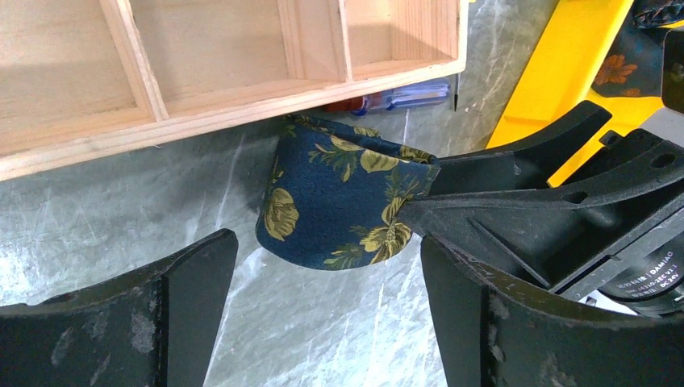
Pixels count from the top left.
From the fingertips, the distance to the glossy yellow bin at (580, 32) comes to 11.3 in.
Measured at the fingertips, my distance to the light wooden divided box at (186, 85) is 3.7 in.
